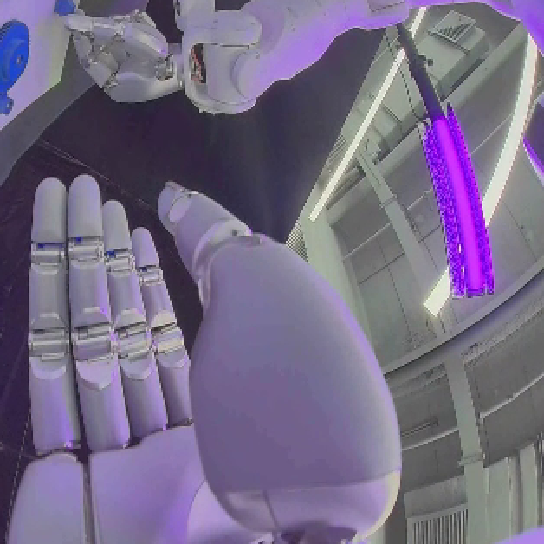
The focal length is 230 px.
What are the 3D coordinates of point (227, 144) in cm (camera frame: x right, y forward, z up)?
(-20.2, 110.1, 51.5)

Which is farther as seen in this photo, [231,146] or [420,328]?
[420,328]

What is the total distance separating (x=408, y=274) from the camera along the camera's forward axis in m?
2.51

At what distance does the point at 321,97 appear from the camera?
1.21m

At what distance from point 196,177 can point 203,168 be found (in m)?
0.05

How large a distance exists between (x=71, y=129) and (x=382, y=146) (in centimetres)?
379.0

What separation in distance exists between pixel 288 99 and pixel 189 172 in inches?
23.75

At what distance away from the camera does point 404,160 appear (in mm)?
2864

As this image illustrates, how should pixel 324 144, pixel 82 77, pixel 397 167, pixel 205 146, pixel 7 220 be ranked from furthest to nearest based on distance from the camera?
pixel 397 167 → pixel 324 144 → pixel 205 146 → pixel 7 220 → pixel 82 77

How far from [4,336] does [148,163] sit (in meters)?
0.83

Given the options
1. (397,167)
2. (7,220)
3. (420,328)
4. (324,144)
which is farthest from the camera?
(397,167)

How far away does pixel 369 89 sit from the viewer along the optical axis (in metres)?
3.34

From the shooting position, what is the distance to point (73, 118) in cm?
62.9

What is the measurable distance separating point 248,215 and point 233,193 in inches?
6.22

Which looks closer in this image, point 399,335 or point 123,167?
point 123,167

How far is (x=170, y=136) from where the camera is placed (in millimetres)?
934

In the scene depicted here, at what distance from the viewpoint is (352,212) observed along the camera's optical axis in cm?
307.9

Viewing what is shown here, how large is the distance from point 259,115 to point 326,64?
472 mm

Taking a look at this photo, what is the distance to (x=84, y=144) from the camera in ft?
2.32

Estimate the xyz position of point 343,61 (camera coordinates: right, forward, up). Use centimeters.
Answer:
(46.7, 115.3, 95.3)

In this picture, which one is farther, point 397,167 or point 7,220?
point 397,167

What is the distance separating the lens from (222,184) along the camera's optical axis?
3.917 ft

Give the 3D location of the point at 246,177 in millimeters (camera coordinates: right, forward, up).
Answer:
(-126, 1244, 414)
